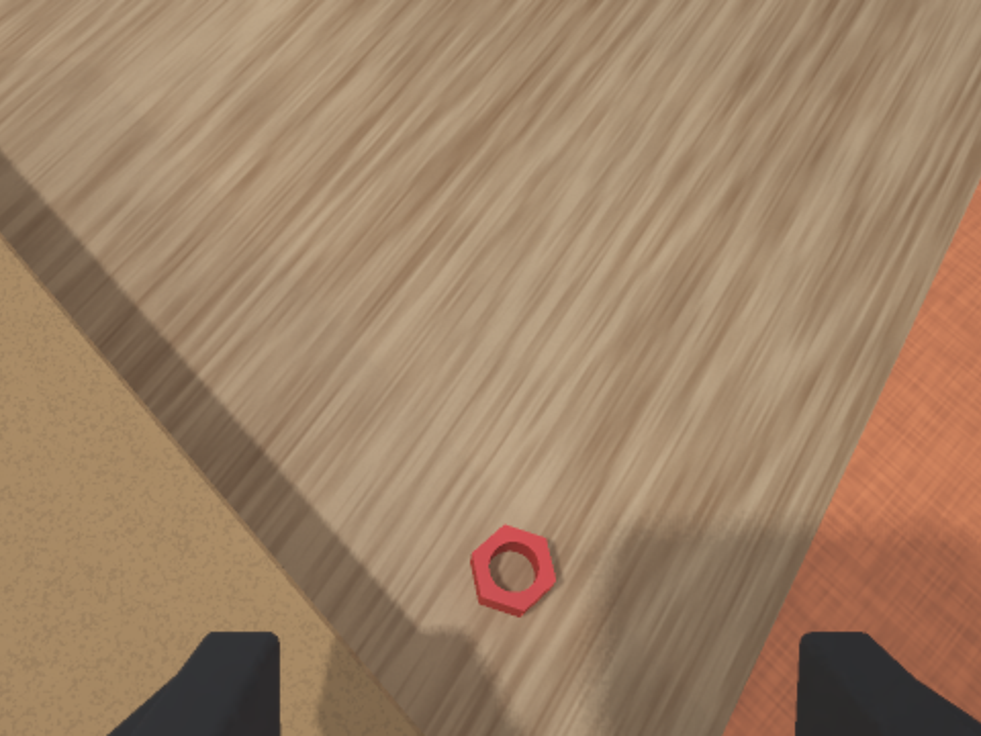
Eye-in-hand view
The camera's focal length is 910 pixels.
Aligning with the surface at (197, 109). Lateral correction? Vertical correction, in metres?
0.082 left and 0.095 up

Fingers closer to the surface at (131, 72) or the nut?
nut

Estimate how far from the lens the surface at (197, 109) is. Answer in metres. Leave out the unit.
0.242

